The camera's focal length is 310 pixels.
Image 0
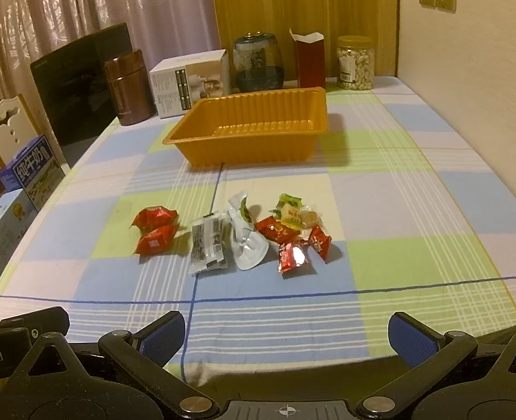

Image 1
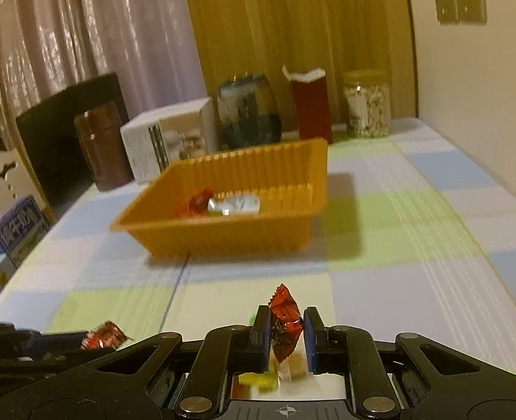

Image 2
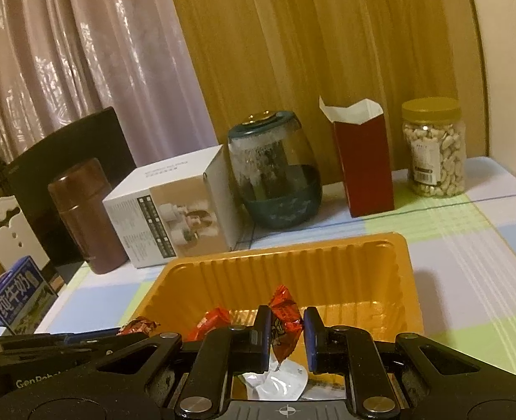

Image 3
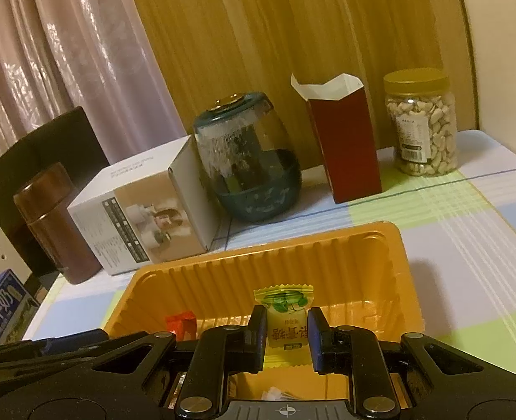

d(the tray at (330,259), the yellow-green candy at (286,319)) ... 13.2 cm
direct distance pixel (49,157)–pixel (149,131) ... 72.6 cm
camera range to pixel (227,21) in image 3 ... 41.1 cm
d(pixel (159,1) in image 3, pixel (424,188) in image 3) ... 47.9 cm
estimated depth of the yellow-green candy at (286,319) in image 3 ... 13.5 cm
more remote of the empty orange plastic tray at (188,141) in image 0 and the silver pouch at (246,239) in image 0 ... The empty orange plastic tray
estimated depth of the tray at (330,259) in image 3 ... 25.7 cm
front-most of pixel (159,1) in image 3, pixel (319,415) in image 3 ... Pixel (319,415) in image 3
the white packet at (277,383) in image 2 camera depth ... 21.1 cm
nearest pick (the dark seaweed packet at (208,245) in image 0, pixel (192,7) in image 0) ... The dark seaweed packet at (208,245) in image 0
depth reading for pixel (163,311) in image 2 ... 32.2 cm
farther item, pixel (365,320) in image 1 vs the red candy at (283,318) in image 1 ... Pixel (365,320) in image 1
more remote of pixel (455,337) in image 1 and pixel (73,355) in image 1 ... Pixel (455,337) in image 1
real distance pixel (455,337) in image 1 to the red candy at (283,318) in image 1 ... 17.5 cm
